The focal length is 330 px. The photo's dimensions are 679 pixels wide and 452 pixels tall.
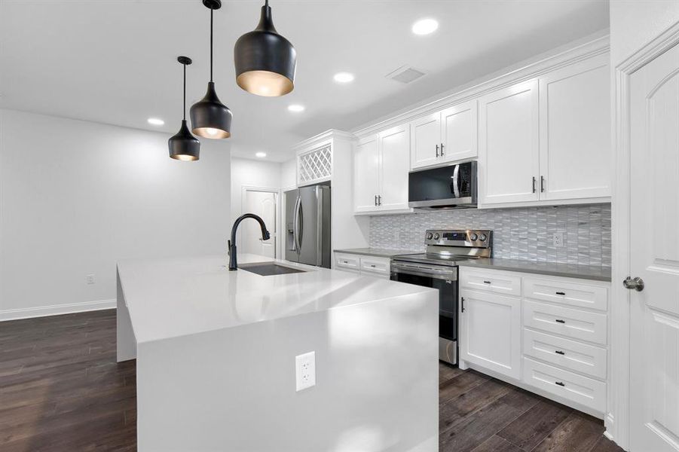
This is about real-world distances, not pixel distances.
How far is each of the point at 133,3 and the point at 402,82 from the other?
7.05 ft

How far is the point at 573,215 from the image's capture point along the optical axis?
8.43ft

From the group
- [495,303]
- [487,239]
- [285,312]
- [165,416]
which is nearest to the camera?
[165,416]

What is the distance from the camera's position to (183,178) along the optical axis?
201 inches

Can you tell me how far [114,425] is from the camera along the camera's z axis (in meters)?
1.99

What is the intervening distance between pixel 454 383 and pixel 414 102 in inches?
110

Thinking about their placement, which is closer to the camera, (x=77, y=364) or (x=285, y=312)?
(x=285, y=312)

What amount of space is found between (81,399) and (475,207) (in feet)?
11.1

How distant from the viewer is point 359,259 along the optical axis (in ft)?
12.5

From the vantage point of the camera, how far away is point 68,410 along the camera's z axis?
2.14 m

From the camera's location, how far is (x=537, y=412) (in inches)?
82.8

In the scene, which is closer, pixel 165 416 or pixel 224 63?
pixel 165 416

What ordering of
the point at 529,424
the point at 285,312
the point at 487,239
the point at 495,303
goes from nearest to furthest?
the point at 285,312 → the point at 529,424 → the point at 495,303 → the point at 487,239

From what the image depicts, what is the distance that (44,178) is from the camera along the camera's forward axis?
421cm

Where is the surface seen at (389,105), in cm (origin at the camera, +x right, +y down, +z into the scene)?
(56, -135, 374)

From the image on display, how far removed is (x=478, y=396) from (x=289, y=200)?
3415 millimetres

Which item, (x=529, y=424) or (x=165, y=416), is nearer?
(x=165, y=416)

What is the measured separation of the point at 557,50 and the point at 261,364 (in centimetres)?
297

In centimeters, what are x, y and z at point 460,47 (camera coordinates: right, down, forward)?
(91, -135, 252)

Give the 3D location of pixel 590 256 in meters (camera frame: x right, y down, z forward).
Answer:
(1.84, 0.22, 2.46)

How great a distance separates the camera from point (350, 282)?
5.24 feet

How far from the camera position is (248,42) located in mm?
1259

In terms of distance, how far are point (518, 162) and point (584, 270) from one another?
2.96ft
